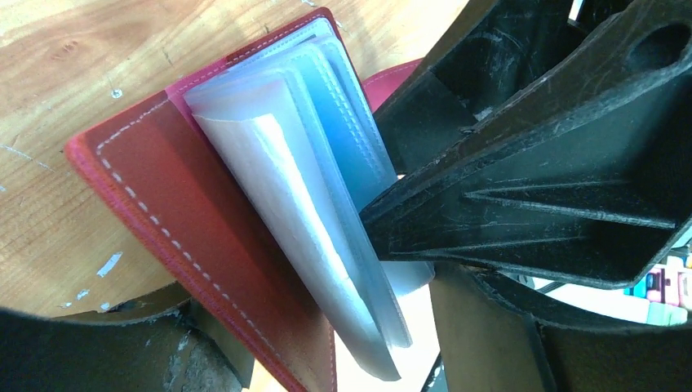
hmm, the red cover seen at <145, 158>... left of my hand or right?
Left
